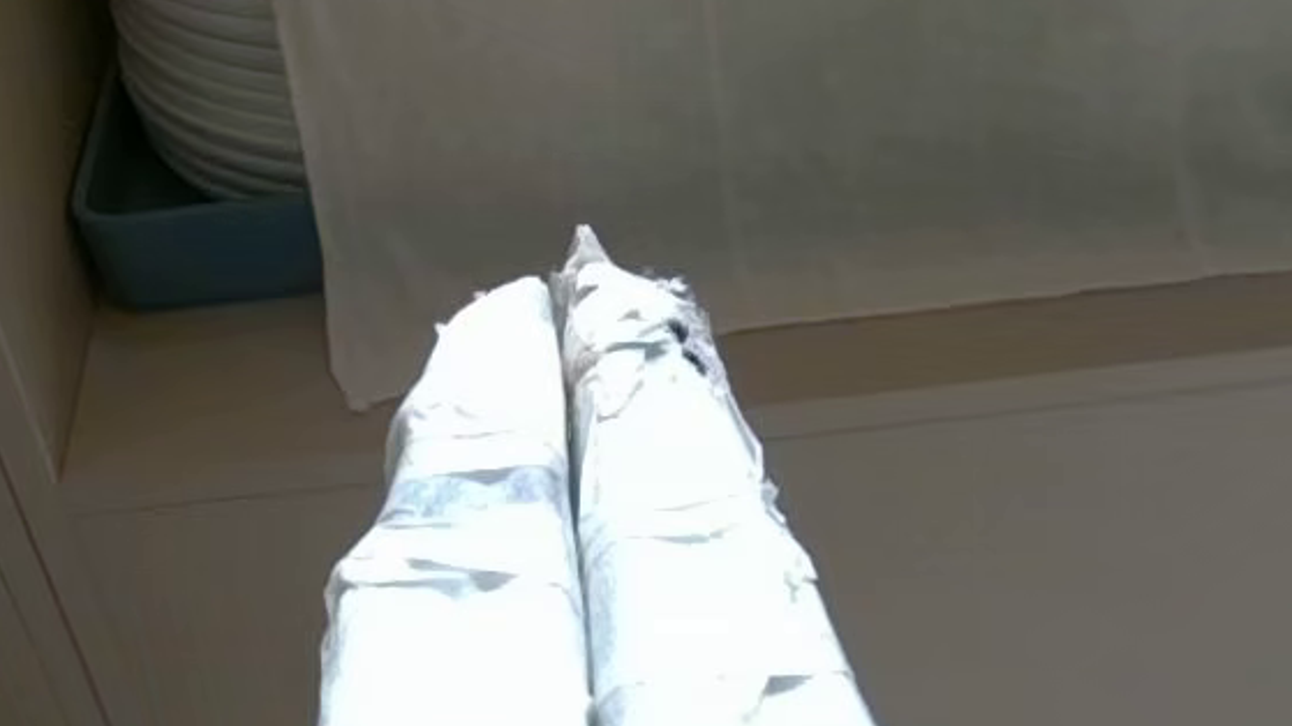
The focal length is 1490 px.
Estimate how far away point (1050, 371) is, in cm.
46.3
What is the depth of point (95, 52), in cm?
55.9
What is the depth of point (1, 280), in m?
0.444
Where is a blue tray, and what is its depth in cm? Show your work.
Position in the image: (181, 248)
Edges: (80, 166), (285, 295)
Size in pixels = sqrt((285 - 80)^2 + (295 - 166)^2) = 242 px
True size ≈ 8.6 cm
Distance = focal length * true size / size in pixels = 1490 * 8.6 / 242 = 53.0 cm
